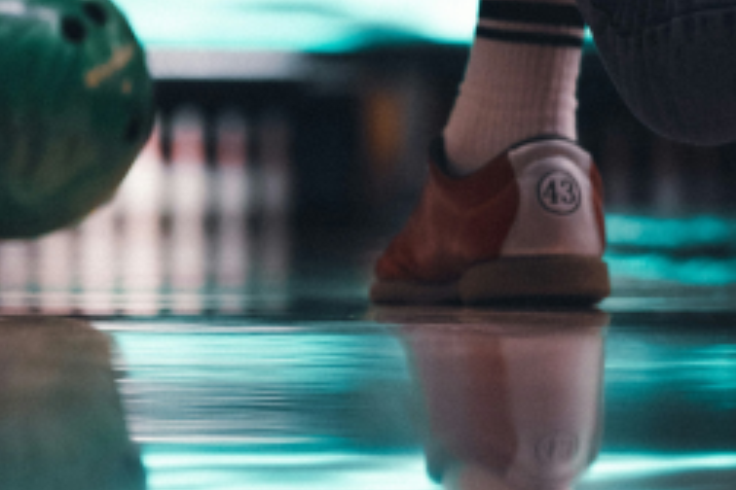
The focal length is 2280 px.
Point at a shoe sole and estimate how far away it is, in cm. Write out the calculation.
Position in the image: (506, 284)
Endpoints: (369, 293), (606, 275)
Size in the image = sqrt((606 - 369)**2 + (293 - 275)**2) = 238 px
Real size ~ 16.1 cm
Distance = focal length * real size / size in the image = 2280 * 16.1 / 238 = 154.2 cm
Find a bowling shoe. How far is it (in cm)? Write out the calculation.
Position in the image: (503, 231)
Endpoints: (375, 269), (600, 205)
Size in the image = sqrt((600 - 375)**2 + (269 - 205)**2) = 234 px
Real size ~ 15.8 cm
Distance = focal length * real size / size in the image = 2280 * 15.8 / 234 = 153.9 cm
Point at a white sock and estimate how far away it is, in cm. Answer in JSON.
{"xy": [518, 65], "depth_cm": 154.4}
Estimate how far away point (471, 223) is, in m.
1.547
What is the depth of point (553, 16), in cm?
154.6
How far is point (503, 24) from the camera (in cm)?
155.1
